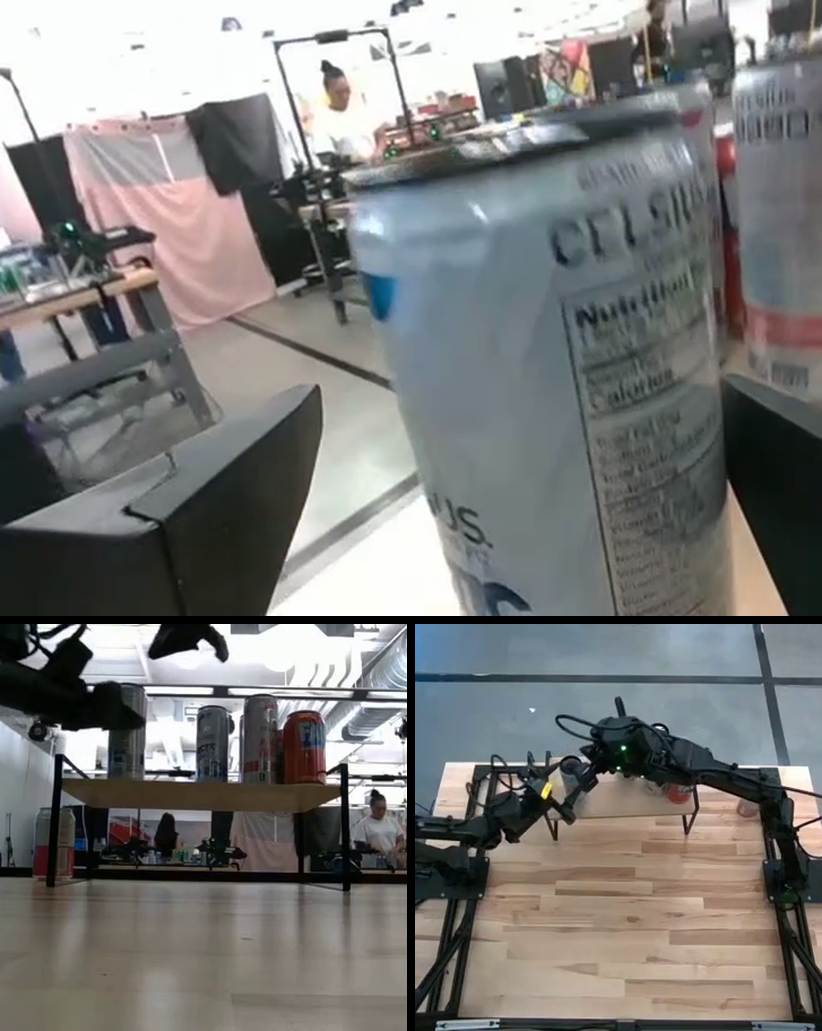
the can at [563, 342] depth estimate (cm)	7.0
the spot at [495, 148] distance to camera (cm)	6.8
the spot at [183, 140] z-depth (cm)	439.1
